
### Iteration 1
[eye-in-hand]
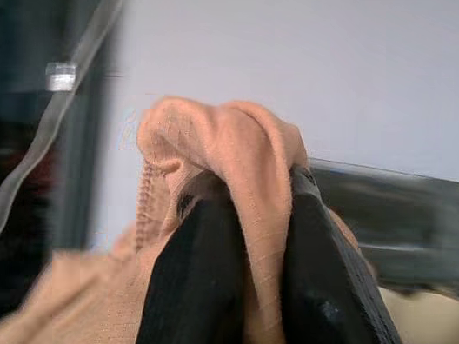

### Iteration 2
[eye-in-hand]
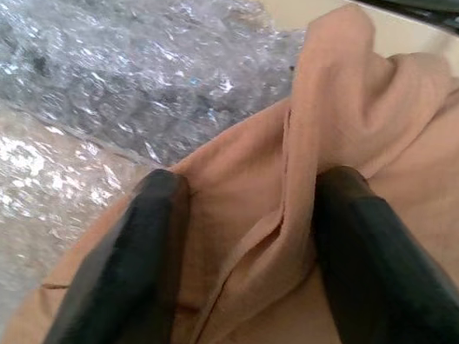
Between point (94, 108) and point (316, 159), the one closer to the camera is point (316, 159).
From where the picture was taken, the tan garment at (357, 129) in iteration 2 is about 9.1 cm away.
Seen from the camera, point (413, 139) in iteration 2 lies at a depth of 10.3 cm.
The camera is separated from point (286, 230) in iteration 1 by 6.5 cm.
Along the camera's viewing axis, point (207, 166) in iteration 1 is 7.9 cm out.
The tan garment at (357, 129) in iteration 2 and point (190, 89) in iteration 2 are 5.0 cm apart.
